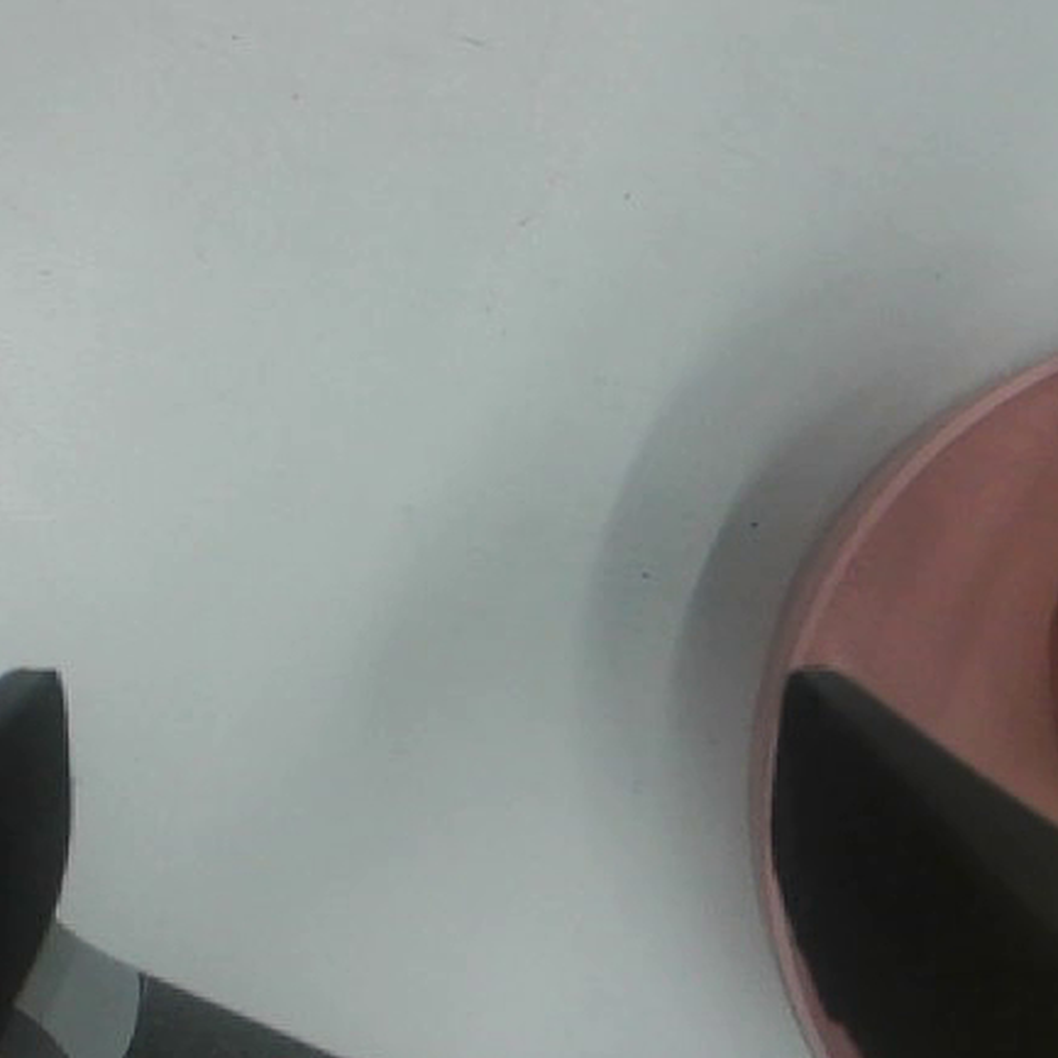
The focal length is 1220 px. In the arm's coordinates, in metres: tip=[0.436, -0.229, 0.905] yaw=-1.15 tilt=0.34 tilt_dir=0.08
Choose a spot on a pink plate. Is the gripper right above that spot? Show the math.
Pink plate: at (929, 587)
Going straight down, the gripper lands at: (331, 547)
Offset right in the picture: about 0.134 m
Offset up in the picture: about -0.009 m
Picture right, in the arm's axes = (cos(yaw), sin(yaw)) = (cos(-1.15), sin(-1.15)) = (0.408, -0.913)
Picture up, in the arm's axes = (-sin(yaw), cos(yaw)) = (0.913, 0.408)
Move = offset right * picture right + offset up * picture up = 0.134 * (0.408, -0.913) + (-0.009) * (0.913, 0.408) = (0.046, -0.126) m
Goal = tip + move = (0.436, -0.229) + (0.046, -0.126) = (0.482, -0.355) m
Length of the move = sqrt(0.046^2 + (-0.126)^2) = 0.134 m
Lined up (within 0.02 m)? 0.134 >= 0.02, so no
